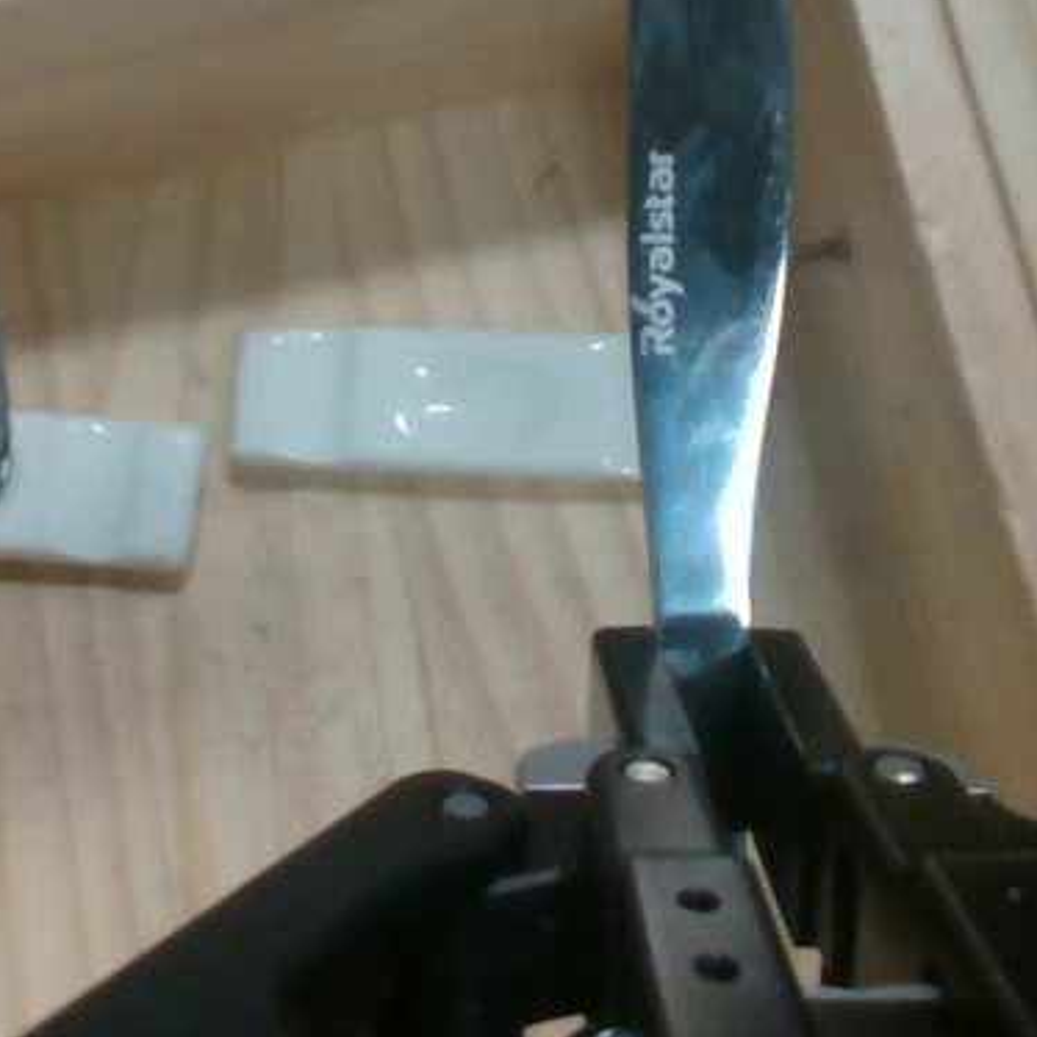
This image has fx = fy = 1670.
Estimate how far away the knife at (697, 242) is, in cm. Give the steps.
True span ≈ 1.6 cm
Endpoints: (630, 242), (786, 242)
Span in the image = 786 - 630 = 156 px
Depth = focal length * true span / span in the image = 1670 * 1.6 / 156 = 17.1 cm
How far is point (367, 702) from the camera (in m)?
0.38
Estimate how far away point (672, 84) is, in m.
0.18
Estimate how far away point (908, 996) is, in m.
0.11
